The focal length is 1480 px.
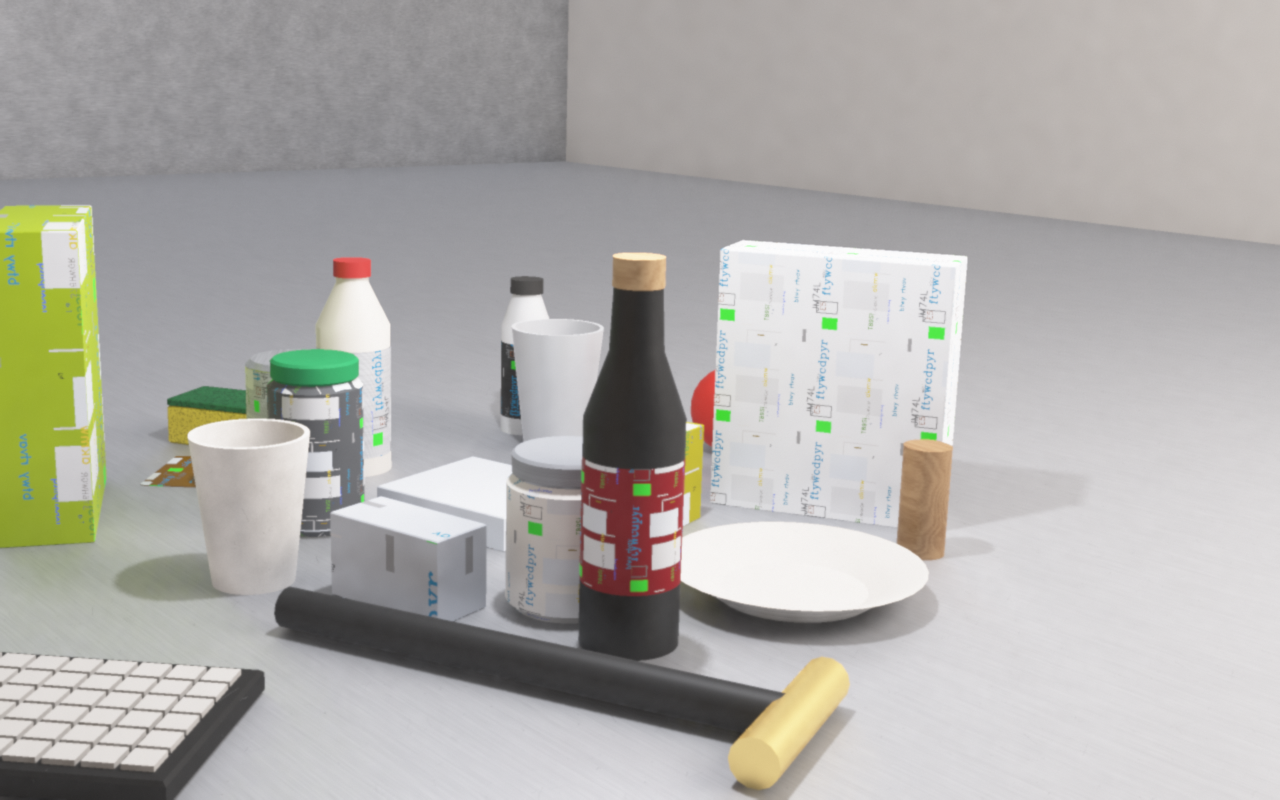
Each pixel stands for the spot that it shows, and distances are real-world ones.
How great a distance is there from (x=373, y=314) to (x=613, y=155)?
11.121 ft

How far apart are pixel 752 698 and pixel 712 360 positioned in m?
0.97

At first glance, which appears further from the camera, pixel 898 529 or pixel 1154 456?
pixel 1154 456

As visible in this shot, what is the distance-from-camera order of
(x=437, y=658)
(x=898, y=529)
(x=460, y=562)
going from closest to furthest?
(x=437, y=658), (x=460, y=562), (x=898, y=529)

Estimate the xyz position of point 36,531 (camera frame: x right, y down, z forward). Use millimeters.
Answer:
(-414, 90, 1015)

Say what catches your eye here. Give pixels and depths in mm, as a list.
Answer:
- plate (799, 570): 1003 mm

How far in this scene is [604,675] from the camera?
0.79m

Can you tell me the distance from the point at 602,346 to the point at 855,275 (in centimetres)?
71.1

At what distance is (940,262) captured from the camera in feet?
3.53

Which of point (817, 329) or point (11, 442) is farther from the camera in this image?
point (817, 329)

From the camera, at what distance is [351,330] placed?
1174mm

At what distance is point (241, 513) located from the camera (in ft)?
3.02

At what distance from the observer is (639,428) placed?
824 millimetres

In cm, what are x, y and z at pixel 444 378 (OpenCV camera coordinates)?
(-20.7, -2.3, 157.0)

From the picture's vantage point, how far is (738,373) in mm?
1130

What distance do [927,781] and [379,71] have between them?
3.73 metres

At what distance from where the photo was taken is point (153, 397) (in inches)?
57.04

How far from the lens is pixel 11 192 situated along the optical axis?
3.28 meters
